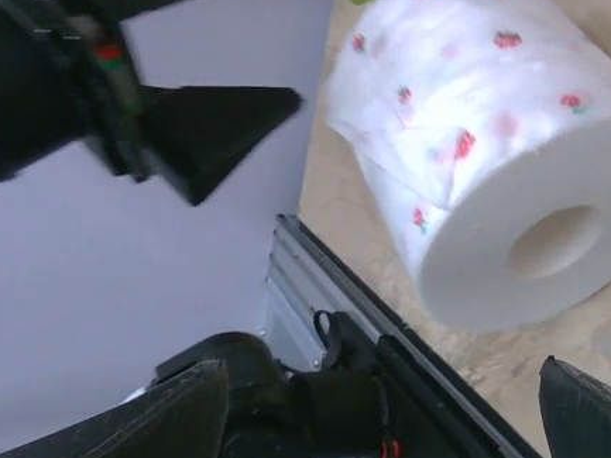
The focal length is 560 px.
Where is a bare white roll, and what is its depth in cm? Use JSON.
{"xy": [524, 172], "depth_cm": 17.4}
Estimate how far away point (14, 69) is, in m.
0.200
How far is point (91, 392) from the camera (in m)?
0.615
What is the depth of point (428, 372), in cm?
37.1
